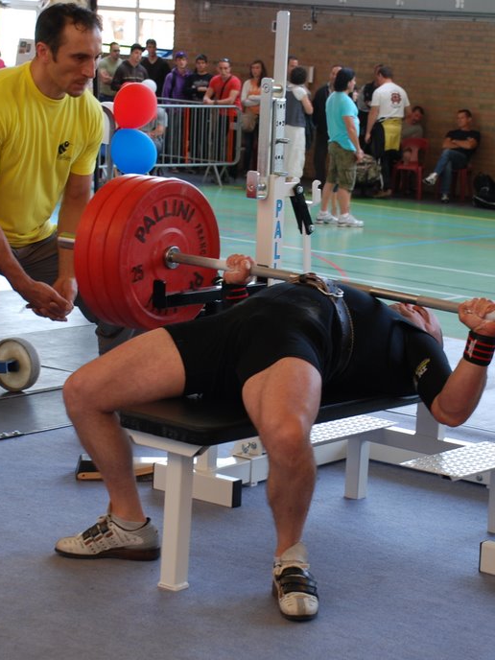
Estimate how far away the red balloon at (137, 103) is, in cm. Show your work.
Endpoints: (135, 82), (135, 129)
Actual size ~ 25.0 cm
Size in the image = 129 - 82 = 47 px
Focal length ~ 1140 px
Depth = focal length * actual size / size in the image = 1140 * 25.0 / 47 = 606.4 cm
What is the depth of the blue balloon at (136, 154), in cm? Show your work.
Endpoints: (110, 152), (157, 152)
Actual size ~ 25.9 cm
Size in the image = 157 - 110 = 47 px
Depth = focal length * actual size / size in the image = 1140 * 25.9 / 47 = 628.2 cm
